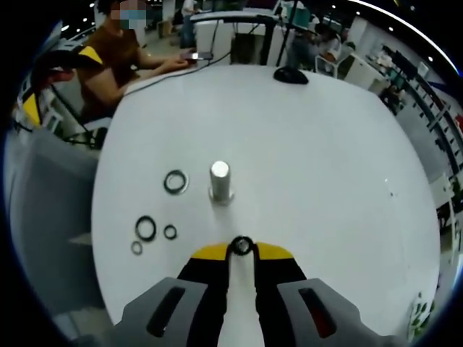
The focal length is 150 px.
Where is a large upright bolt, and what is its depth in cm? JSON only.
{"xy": [218, 181], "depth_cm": 14.1}
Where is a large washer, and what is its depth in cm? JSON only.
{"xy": [175, 181], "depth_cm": 19.8}
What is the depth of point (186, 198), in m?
0.189
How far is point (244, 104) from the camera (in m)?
0.281
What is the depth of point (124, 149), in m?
0.216
